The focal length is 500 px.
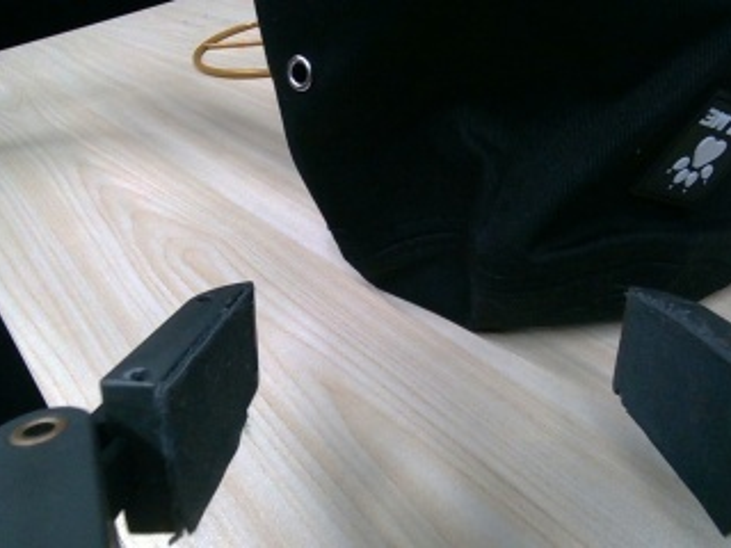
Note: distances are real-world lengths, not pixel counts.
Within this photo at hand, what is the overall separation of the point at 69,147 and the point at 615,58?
1.079ft

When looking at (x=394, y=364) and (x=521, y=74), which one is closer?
(x=521, y=74)

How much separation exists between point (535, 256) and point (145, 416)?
0.108 m

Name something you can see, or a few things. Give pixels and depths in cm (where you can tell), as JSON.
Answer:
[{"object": "hat", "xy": [544, 147], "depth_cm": 13.0}, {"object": "wire stand", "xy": [229, 53]}]

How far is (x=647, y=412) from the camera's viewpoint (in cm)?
8.8

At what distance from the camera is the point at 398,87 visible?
0.128 meters

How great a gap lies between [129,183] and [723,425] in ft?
0.932

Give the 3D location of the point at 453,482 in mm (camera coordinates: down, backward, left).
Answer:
(54, -127, -23)

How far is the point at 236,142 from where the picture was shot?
296 mm

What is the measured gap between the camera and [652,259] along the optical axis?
0.142 m

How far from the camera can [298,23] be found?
0.122 metres

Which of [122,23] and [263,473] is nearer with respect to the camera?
[263,473]

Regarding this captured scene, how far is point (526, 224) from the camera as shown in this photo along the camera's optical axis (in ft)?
0.437

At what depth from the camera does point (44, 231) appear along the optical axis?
0.253 m

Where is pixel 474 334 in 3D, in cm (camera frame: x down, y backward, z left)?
(2.0, -16.2, -3.6)

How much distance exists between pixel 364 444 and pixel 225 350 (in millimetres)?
73

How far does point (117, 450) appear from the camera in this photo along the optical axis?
63 mm

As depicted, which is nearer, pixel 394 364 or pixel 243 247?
pixel 394 364
